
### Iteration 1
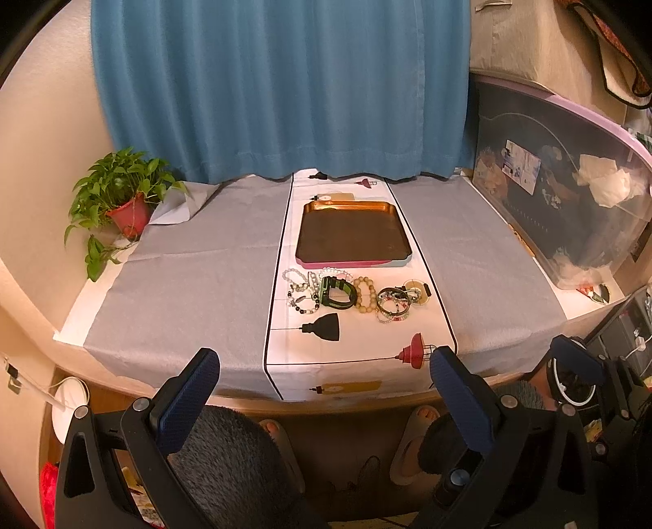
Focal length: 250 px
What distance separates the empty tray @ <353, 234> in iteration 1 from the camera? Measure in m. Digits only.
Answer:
0.606
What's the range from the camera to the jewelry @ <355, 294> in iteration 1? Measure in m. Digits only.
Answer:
0.467

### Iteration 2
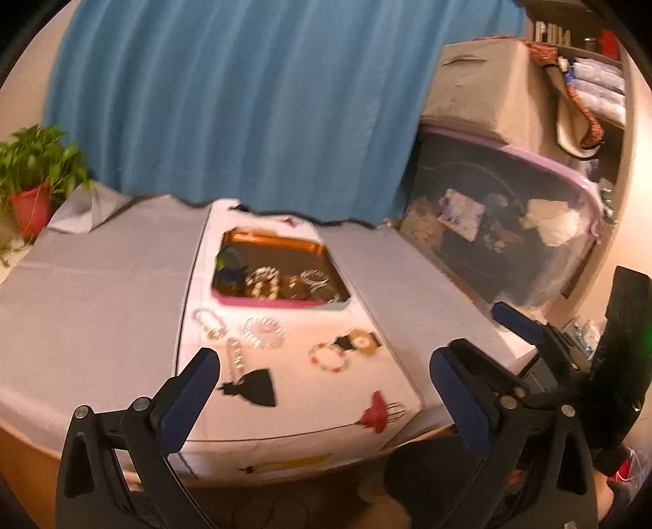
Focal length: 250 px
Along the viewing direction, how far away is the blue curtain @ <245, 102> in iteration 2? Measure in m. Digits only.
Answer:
0.567
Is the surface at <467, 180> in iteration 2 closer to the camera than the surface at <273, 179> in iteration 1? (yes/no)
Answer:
yes

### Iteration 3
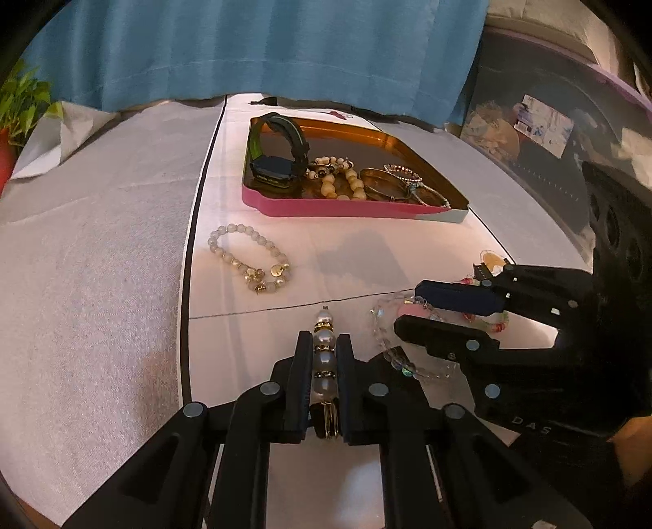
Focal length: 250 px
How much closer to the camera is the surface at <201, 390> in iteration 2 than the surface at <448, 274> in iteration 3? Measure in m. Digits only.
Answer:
0.103
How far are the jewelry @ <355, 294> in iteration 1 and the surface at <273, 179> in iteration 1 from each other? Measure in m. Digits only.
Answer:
0.597
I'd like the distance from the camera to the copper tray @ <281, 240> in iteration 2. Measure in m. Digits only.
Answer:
0.614
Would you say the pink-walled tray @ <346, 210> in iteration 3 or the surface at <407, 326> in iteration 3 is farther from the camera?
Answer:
pink-walled tray @ <346, 210> in iteration 3
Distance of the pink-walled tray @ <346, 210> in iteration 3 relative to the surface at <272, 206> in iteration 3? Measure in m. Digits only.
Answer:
0.063
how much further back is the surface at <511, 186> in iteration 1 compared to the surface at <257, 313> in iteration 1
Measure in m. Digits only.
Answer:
0.115
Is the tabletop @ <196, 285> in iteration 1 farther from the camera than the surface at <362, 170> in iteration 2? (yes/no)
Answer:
no
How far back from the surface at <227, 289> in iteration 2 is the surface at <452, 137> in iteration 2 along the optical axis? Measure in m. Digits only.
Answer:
0.212
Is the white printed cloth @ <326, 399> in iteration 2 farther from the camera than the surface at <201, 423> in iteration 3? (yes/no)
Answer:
yes
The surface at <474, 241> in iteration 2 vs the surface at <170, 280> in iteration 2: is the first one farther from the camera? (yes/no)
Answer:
yes
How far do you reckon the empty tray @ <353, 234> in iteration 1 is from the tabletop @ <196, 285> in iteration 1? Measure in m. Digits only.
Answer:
0.390
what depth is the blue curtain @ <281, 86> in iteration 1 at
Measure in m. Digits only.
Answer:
0.598
